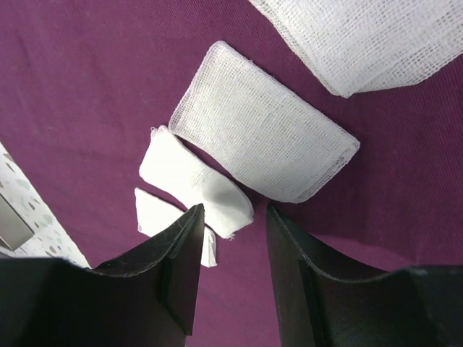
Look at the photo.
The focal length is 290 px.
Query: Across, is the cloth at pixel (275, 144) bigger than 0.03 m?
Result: yep
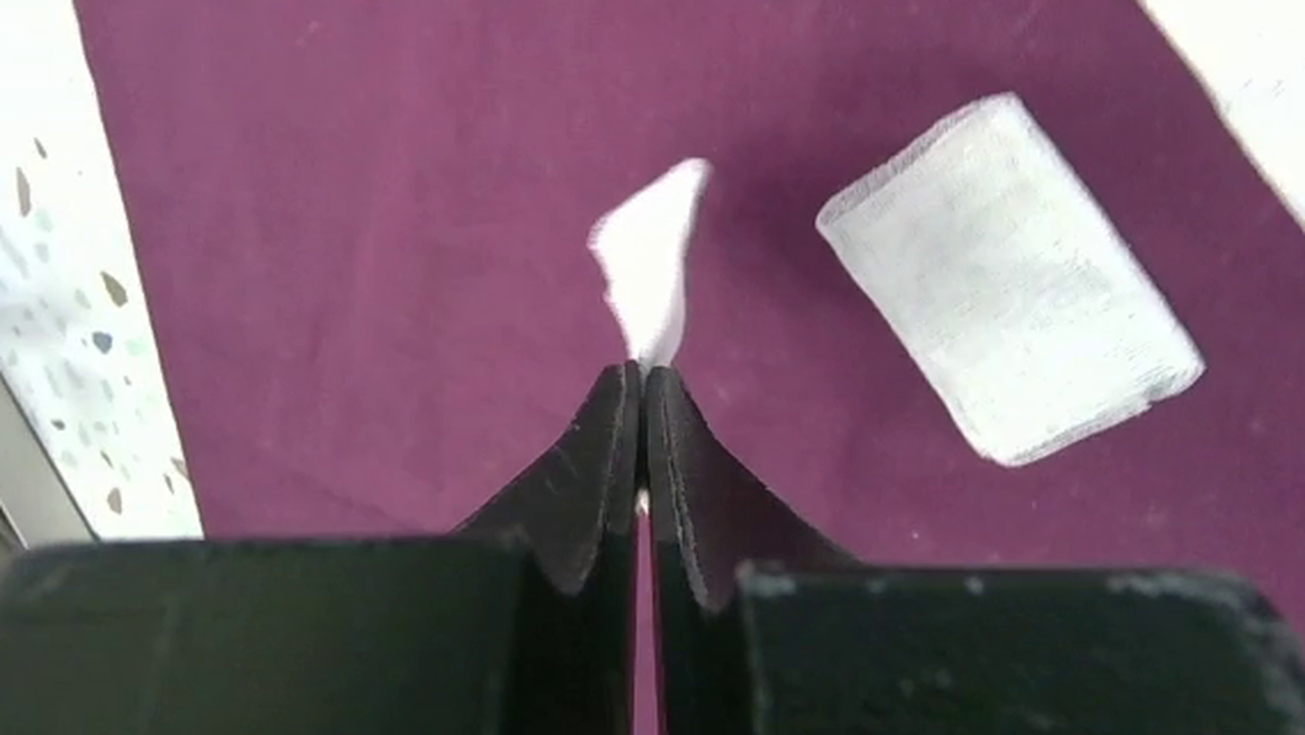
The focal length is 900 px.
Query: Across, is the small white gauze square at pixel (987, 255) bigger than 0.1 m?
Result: nope
